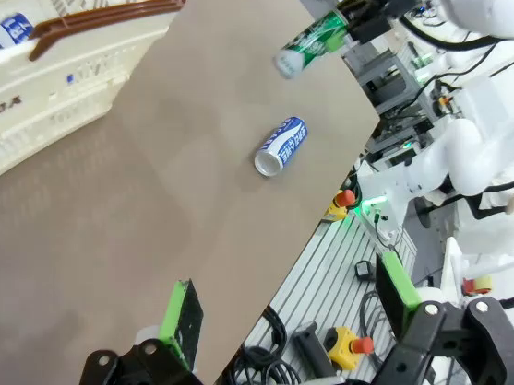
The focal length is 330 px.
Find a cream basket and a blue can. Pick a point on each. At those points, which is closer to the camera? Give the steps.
Cream basket: at (40, 81), depth ≈ 20.1 cm
Blue can: at (280, 146), depth ≈ 53.8 cm
Comparison: 20.1 < 53.8
Closer to the camera: cream basket
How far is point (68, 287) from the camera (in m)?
0.287
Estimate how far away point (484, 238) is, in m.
2.591
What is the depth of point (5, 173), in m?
0.272
